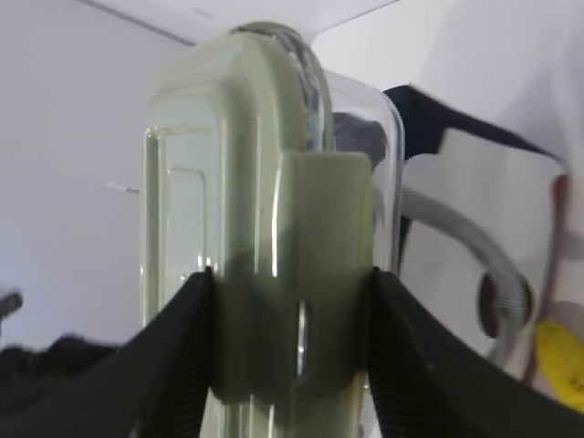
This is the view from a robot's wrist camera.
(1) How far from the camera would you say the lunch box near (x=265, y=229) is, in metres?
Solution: 0.103 metres.
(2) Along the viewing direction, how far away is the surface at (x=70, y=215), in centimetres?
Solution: 99.3 centimetres.
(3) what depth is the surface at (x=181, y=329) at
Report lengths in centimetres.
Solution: 8.6 centimetres.
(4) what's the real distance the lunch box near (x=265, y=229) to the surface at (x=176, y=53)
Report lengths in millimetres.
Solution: 1096 millimetres.
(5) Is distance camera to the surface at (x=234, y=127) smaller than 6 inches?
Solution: Yes.
